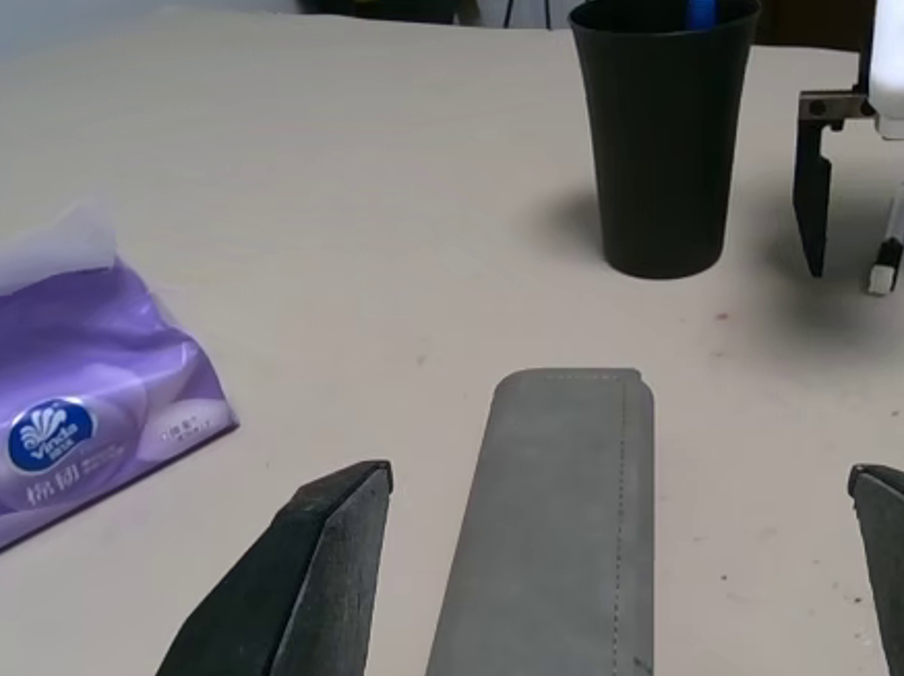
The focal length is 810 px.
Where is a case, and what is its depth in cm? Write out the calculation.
Location: (547, 561)
Endpoints: (447, 585), (652, 587)
Apparent span = sqrt((652 - 447)**2 + (587 - 585)**2) = 205 px
Actual span ~ 5.6 cm
Distance from the camera = focal length * actual span / apparent span = 810 * 5.6 / 205 = 22.1 cm
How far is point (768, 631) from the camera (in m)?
0.229
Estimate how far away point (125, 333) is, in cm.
28.4
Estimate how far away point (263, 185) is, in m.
0.523
